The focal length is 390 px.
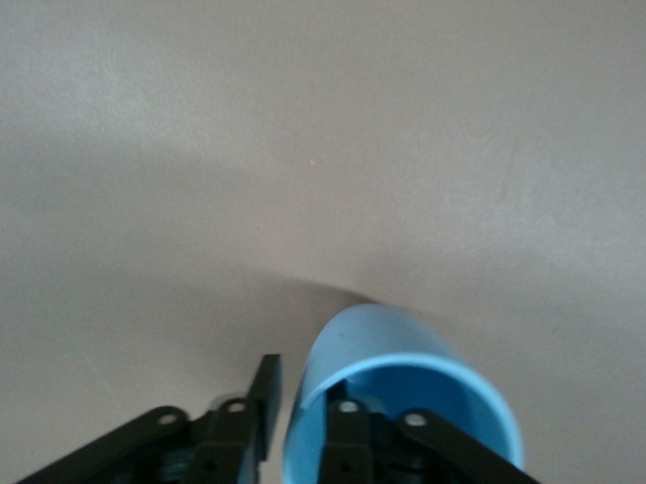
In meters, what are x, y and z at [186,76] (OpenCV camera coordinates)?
(-0.077, -0.093, 0.213)

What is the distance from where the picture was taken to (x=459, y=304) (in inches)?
9.15

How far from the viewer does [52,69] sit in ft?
0.69

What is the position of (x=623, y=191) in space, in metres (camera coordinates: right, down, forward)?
(0.172, -0.032, 0.224)

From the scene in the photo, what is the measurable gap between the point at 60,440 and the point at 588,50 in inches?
15.22

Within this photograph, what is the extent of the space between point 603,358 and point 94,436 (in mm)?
319

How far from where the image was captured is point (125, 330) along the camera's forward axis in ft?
0.76

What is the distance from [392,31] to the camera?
21.1 centimetres

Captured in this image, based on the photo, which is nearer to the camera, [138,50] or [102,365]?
[138,50]

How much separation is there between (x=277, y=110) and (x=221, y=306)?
0.12 meters

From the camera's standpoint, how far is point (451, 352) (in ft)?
0.54

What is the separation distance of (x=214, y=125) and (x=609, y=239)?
0.24 metres

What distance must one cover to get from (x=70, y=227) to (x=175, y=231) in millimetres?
61

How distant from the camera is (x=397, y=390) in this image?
21.7 centimetres

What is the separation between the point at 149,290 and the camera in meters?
0.23

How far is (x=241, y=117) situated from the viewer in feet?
0.71

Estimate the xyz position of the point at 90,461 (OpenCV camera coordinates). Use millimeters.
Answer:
(-58, 53, 95)

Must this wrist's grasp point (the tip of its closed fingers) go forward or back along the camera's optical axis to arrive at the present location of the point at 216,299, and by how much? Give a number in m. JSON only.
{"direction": "forward", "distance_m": 0.066}

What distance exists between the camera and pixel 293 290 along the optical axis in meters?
0.23

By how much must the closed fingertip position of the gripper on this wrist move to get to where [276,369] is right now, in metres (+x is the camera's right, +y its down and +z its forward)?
(-0.009, -0.014, -0.011)

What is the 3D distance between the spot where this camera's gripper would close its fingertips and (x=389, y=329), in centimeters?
4.6

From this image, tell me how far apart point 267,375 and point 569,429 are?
0.21 m

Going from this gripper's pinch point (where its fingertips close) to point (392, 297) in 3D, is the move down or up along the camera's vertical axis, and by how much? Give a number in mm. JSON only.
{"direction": "up", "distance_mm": 32}
